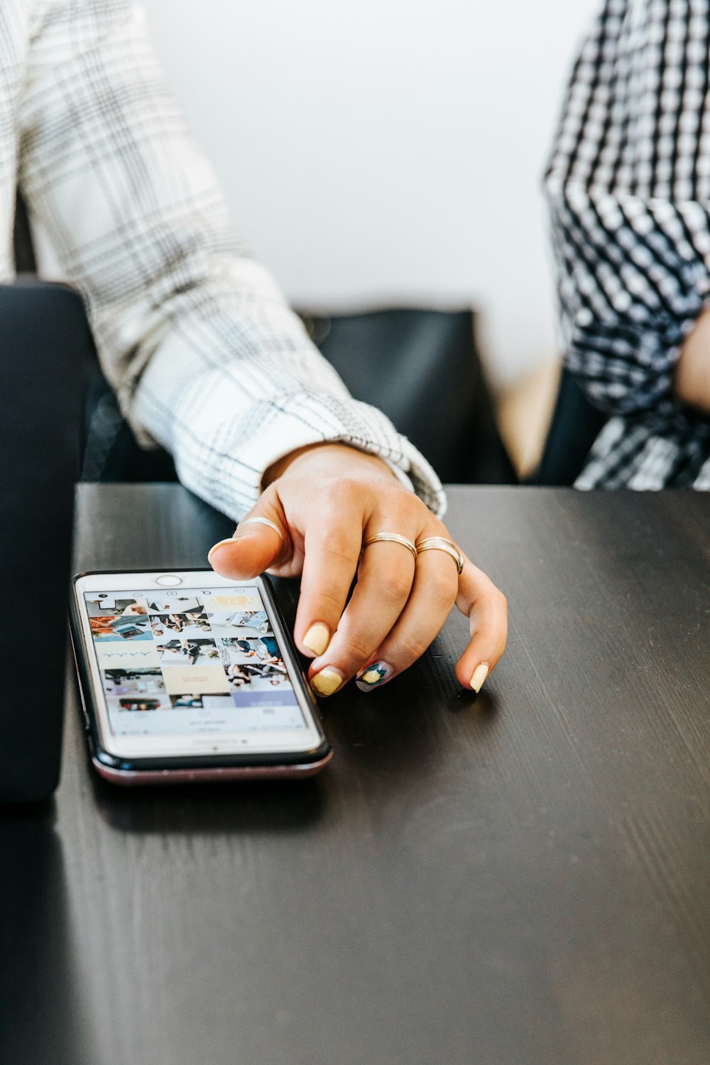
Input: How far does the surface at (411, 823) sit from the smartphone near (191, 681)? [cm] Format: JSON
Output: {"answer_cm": 8.7}
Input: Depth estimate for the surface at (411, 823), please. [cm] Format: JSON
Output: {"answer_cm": 44.7}
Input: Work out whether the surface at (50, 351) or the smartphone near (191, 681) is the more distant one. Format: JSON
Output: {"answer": "smartphone near (191, 681)"}
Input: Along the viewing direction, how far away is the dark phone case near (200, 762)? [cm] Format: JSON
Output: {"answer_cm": 44.3}
